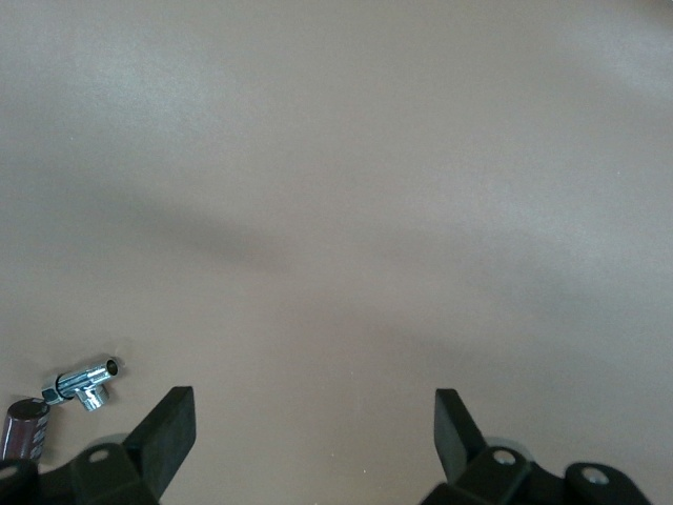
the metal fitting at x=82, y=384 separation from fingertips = 279mm.
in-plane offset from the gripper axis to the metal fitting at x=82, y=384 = 209mm left; 62mm down.
